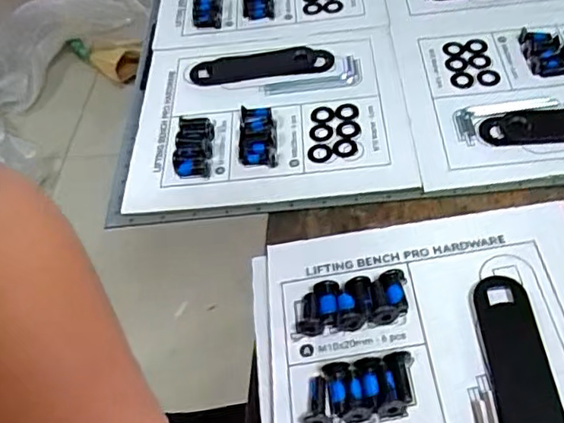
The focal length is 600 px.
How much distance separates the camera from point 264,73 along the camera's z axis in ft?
1.77

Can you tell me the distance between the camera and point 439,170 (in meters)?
0.45

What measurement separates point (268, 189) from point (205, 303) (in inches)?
32.90

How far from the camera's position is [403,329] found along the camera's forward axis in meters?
0.34

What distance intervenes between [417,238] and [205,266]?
2.975 feet

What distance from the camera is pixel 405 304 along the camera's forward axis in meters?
0.34

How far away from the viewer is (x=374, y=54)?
53.5 centimetres

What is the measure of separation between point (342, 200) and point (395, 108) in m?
0.10

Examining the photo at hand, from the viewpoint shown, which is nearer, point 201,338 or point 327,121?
point 327,121

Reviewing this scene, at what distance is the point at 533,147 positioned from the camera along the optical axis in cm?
44.8

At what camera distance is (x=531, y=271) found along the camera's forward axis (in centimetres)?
34.2

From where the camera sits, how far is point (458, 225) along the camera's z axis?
0.37 metres

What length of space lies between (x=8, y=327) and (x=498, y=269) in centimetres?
25.4

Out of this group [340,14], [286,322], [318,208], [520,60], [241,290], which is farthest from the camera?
[241,290]

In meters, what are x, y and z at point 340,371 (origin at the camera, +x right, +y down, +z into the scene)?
(0.031, 0.084, 0.320)

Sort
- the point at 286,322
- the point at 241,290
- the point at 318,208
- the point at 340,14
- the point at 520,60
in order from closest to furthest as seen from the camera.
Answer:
the point at 286,322 → the point at 318,208 → the point at 520,60 → the point at 340,14 → the point at 241,290

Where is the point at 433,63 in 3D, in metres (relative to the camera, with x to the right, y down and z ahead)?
(0.132, -0.129, 0.514)

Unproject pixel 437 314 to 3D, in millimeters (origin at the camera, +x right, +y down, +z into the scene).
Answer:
(88, 58, 340)

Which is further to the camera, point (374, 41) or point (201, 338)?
point (201, 338)

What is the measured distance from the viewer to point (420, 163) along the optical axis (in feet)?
1.47

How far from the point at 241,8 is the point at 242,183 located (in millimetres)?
223

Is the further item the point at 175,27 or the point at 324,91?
the point at 175,27

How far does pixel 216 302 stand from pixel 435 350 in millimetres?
949
